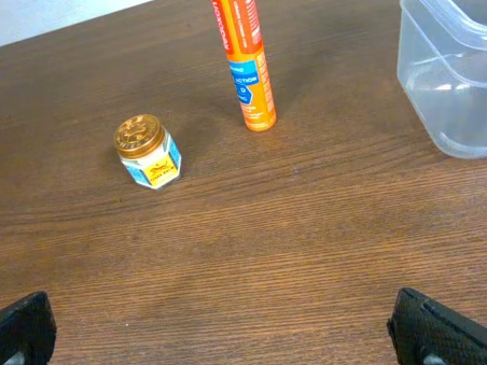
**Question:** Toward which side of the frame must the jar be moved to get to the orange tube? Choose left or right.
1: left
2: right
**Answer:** 2

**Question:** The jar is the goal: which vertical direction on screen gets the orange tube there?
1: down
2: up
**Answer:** 1

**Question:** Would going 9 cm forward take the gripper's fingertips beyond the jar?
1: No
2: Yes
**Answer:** 1

